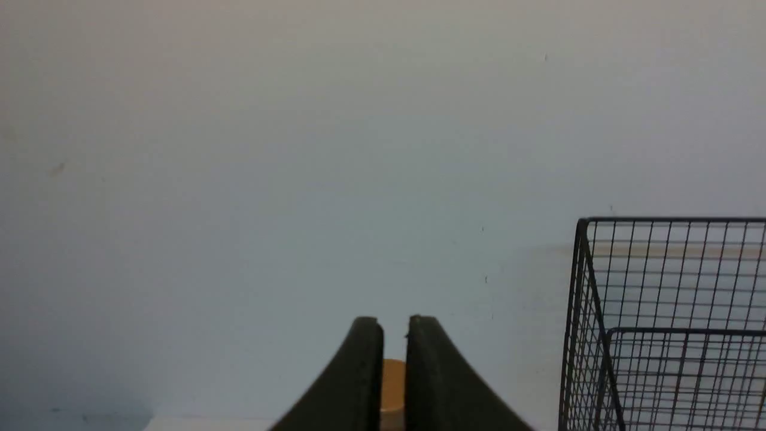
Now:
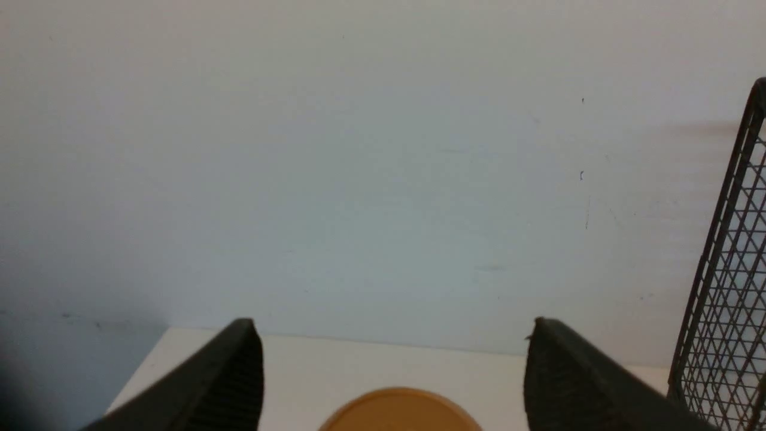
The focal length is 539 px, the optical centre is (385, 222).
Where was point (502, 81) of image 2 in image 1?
[423, 224]
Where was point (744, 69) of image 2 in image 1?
[572, 219]
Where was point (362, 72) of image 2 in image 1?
[327, 216]
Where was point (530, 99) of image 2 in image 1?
[441, 236]
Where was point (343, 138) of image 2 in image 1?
[310, 261]
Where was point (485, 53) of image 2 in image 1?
[411, 206]
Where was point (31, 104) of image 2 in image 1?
[62, 234]
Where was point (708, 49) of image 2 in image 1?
[549, 207]
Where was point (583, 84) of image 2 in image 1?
[475, 226]
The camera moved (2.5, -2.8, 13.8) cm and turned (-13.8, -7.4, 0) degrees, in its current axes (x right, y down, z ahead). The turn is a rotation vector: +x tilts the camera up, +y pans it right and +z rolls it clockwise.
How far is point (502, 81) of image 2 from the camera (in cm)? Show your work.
Match in image 1: (423, 224)
Lens distortion: small
Corrected for the turn = (423, 224) rotated by (13.8, 7.4, 0) degrees = (497, 90)
Parallax in y = 90 − 81 = 9 px, too small to triangulate
Estimated depth ≈ 33.0 cm
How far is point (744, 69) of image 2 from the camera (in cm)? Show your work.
Match in image 1: (572, 219)
Lens distortion: small
Corrected for the turn = (572, 219) rotated by (13.8, 7.4, 0) degrees = (662, 82)
Parallax in x = 662 − 744 = -82 px
Pixels from centre = 662 − 385 = 277 px
Depth = (focal length × move right − pixels from centre × move ahead) ÷ parallax = (539 × 2.5 − 277 × 13.8) ÷ (-82) = (1347.5 − 3822.6) ÷ (-82) = -2475.1 ÷ (-82) = 30.2 cm
